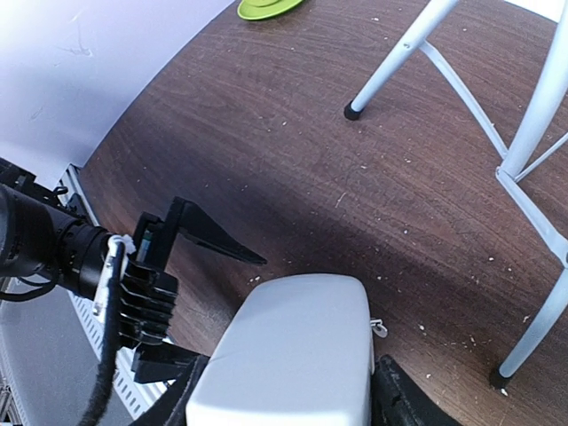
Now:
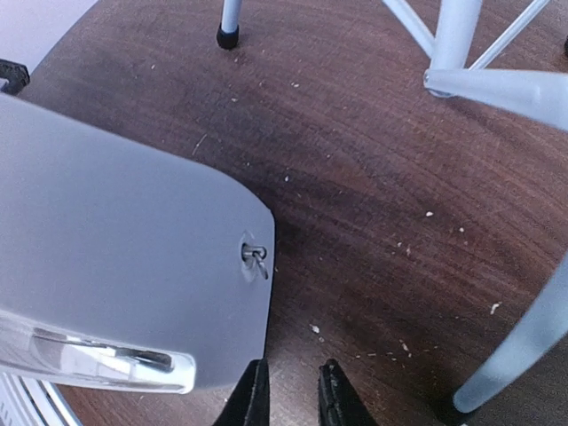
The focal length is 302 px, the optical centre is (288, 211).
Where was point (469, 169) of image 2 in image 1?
[517, 230]
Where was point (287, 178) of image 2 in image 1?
[405, 231]
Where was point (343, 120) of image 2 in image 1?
[441, 192]
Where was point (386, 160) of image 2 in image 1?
[467, 222]
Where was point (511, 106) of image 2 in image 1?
[537, 229]
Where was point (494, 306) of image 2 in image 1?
[525, 317]
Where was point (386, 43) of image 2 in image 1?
[469, 128]
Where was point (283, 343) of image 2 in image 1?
[401, 335]
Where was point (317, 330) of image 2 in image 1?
[422, 328]
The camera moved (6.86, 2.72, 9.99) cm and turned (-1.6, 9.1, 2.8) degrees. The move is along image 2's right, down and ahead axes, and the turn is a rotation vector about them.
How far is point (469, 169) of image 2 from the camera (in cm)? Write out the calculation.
In image 1: (517, 230)
Lens distortion: too large to triangulate
Estimated depth ≈ 16.3 cm
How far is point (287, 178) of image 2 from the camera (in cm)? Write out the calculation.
In image 1: (405, 231)
Lens distortion: too large to triangulate
Estimated depth ≈ 18.6 cm
